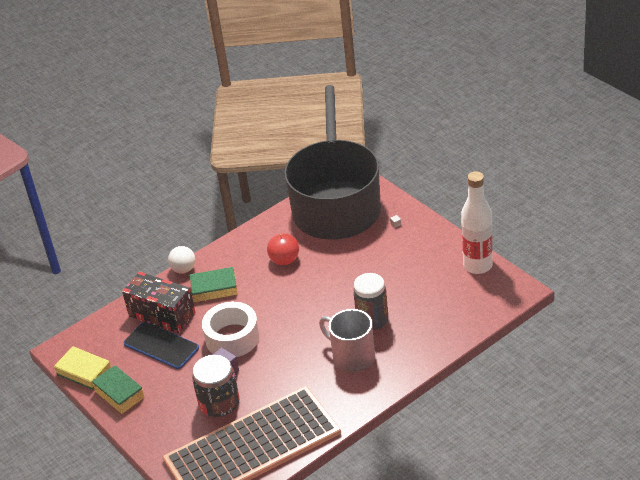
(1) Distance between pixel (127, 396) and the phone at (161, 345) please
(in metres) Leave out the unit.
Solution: 0.16
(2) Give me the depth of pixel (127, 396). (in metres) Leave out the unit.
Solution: 2.51
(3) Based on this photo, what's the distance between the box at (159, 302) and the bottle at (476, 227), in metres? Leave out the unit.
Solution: 0.64
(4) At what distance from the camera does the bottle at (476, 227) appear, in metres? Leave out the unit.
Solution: 2.62
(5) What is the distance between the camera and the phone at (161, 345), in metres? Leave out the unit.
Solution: 2.63
